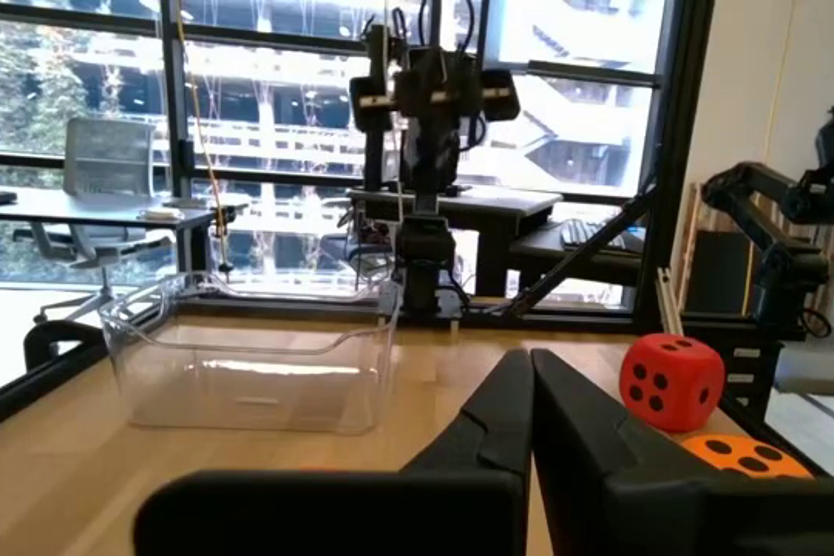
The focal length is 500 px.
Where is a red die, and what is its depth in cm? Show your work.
Location: (671, 380)
Edges: (624, 354), (716, 405)
Size in the image = √((716 − 624)² + (405 − 354)²) = 105 px
Physical size ≈ 10.6 cm
Depth = focal length × physical size / size in the image = 500 × 10.6 / 105 = 50.5 cm
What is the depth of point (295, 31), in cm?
290.2
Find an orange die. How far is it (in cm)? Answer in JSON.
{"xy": [735, 453], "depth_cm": 33.6}
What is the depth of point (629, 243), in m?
1.049
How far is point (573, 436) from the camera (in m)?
0.072
